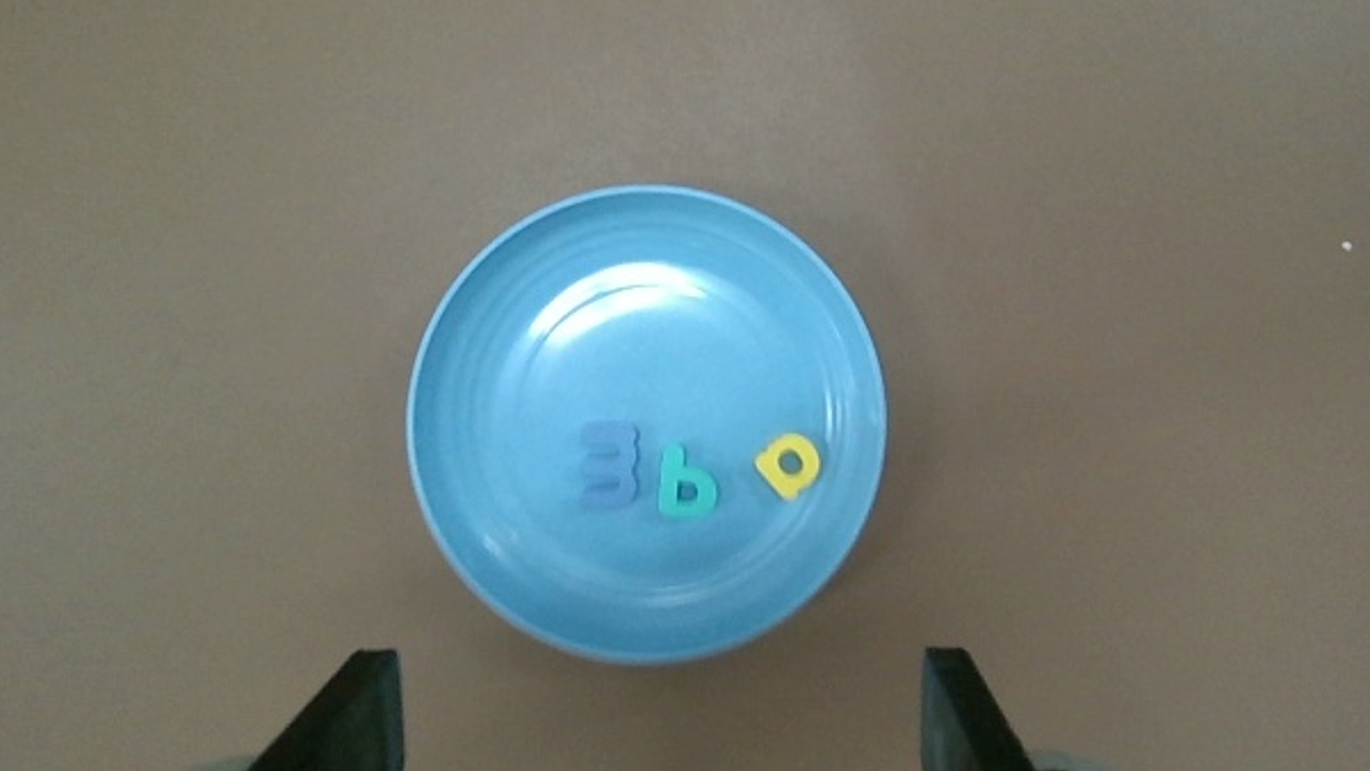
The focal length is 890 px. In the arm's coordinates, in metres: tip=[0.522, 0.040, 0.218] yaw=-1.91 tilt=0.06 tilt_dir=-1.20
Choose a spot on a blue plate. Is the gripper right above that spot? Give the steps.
Blue plate: pixel (650, 393)
Where the gripper would land: (674, 454)
Gap right in the picture ≈ -0.010 m
Gap up in the picture ≈ 0.026 m
Picture right, in the arm's axes = (cos(yaw), sin(yaw)) = (cos(-1.91), sin(-1.91)) = (-0.333, -0.943)
Picture up, in the arm's axes = (-sin(yaw), cos(yaw)) = (0.943, -0.333)
Move = gap right × picture right + gap up × picture up = -0.010 × (-0.333, -0.943) + 0.026 × (0.943, -0.333) = (0.028, 0.001) m
New position = tip + move = (0.522, 0.040) + (0.028, 0.001) = (0.550, 0.041) m
Distance to move = √(0.028² + 0.001²) = 0.028 m
Lined up (within 0.02 m)? 0.028 ≥ 0.02, so no
